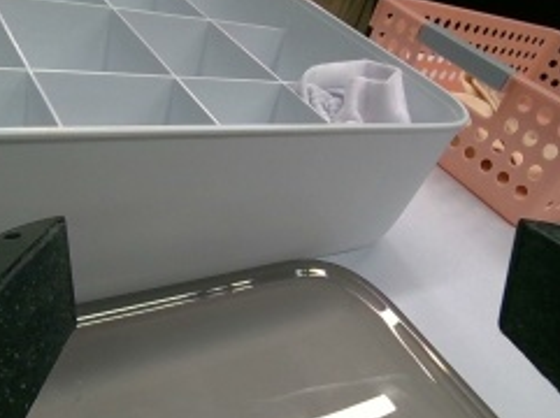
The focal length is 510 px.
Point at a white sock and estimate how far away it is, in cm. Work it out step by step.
Pixel: (354, 87)
Endpoints: (298, 91), (403, 91)
Size in pixels = 403 - 298 = 105 px
Actual size ≈ 5.4 cm
Depth = focal length · actual size / size in pixels = 510 · 5.4 / 105 = 26.2 cm
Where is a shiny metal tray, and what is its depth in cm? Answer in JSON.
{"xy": [245, 409], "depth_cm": 16.6}
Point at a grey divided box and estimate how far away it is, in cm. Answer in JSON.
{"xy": [96, 177], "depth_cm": 13.8}
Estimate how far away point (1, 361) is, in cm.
7.1
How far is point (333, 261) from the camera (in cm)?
24.8
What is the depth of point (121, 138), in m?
0.133
